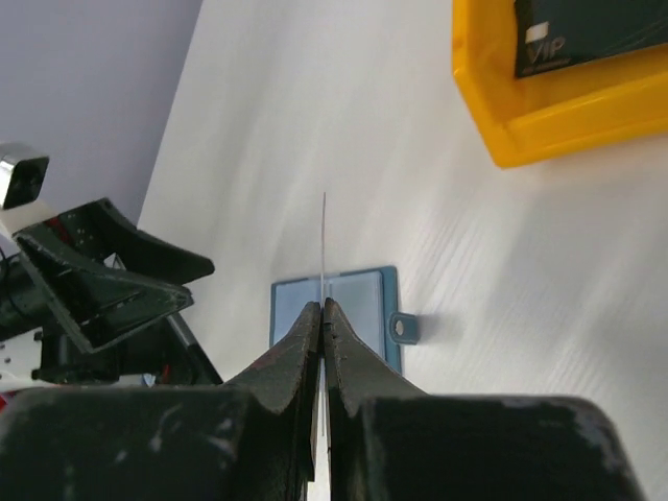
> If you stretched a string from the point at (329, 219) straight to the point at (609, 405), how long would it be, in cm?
25.4 cm
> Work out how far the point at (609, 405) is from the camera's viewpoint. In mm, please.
215 mm
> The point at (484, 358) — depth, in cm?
26.6 cm
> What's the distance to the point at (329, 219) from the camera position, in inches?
15.2 in
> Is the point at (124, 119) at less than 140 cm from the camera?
yes
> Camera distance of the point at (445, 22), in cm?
31.7 cm
